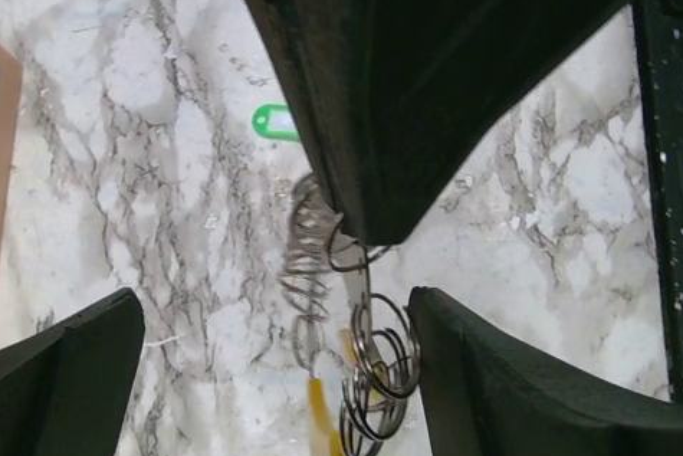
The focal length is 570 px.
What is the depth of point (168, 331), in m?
0.349
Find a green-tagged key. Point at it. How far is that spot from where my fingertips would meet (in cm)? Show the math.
Where the fingertips would meet: pixel (275, 300), depth ≈ 14.9 cm
Green-tagged key: pixel (273, 122), depth ≈ 37.1 cm
Ahead = object depth - fingertip depth = 37.1 - 14.9 = 22.2 cm
Right of the fingertips ≈ -1.2 cm
Down from the fingertips ≈ -8.9 cm
Distance = √(ahead² + right² + down²) = √(22.2² + (-1.2)² + (-8.9)²) = 23.9 cm
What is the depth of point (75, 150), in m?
0.377
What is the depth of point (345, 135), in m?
0.078
